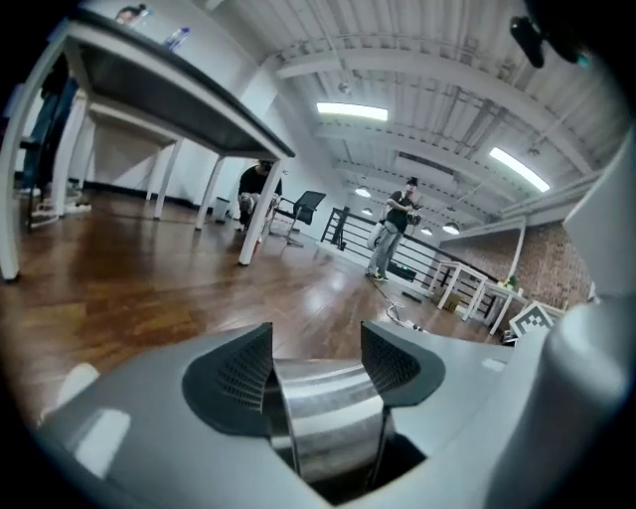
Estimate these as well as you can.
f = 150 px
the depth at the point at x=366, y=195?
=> Approximately 179.5 in.
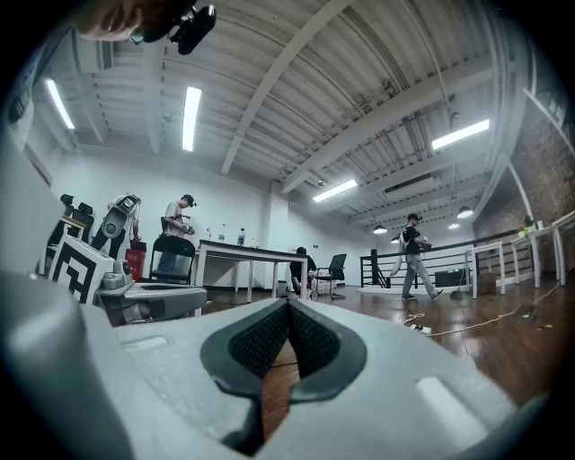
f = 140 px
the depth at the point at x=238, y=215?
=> Approximately 120.3 in.
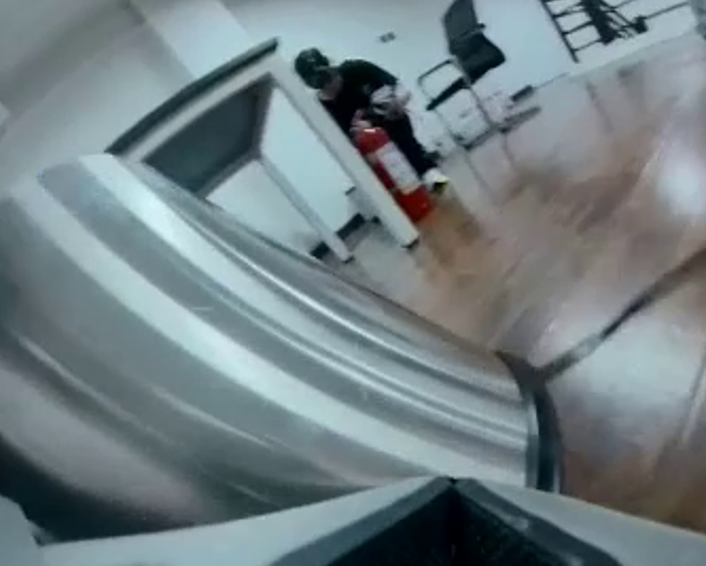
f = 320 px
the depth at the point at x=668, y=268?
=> Approximately 8.7 in.
